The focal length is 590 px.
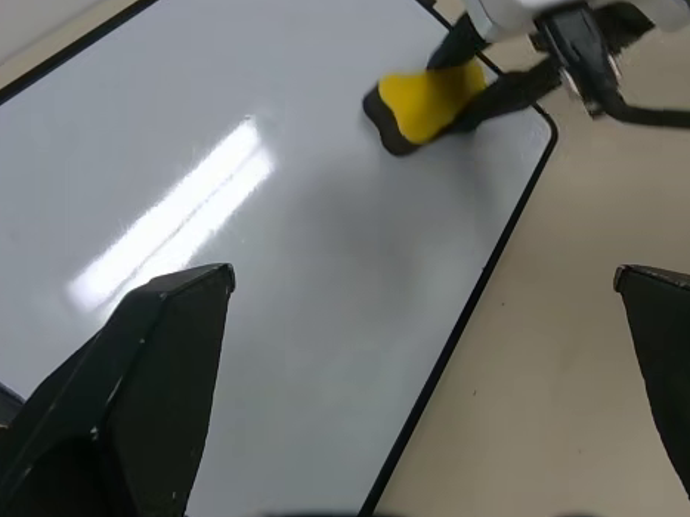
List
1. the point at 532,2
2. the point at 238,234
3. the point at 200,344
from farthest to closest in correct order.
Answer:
the point at 238,234, the point at 532,2, the point at 200,344

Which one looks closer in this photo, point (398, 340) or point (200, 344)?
point (200, 344)

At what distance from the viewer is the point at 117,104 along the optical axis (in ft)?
0.718

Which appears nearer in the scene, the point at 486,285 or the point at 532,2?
the point at 532,2

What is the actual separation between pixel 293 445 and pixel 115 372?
0.484 ft

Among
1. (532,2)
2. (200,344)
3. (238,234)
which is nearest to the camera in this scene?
(200,344)

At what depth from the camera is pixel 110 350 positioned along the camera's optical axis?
6.8 centimetres

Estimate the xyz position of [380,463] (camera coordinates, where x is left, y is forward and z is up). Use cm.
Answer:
(-1.3, 21.1, -7.4)

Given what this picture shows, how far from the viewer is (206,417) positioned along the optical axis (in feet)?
0.302

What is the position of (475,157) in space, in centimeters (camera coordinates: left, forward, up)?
(-6.4, 28.1, 5.0)

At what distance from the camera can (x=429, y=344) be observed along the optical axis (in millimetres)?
235

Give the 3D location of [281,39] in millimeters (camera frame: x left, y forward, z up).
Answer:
(29, 262, 100)

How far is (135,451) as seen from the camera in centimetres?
6.7

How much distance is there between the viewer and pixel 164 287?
80mm

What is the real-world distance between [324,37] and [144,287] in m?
0.220

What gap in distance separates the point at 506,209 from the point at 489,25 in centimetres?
11.8

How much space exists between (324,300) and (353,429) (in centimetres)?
4.9

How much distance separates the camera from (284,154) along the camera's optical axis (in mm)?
242

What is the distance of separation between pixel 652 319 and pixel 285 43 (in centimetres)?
21.7

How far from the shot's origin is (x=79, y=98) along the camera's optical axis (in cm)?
21.2

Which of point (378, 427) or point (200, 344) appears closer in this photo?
point (200, 344)

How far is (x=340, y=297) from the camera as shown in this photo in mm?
231

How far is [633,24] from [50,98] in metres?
0.205
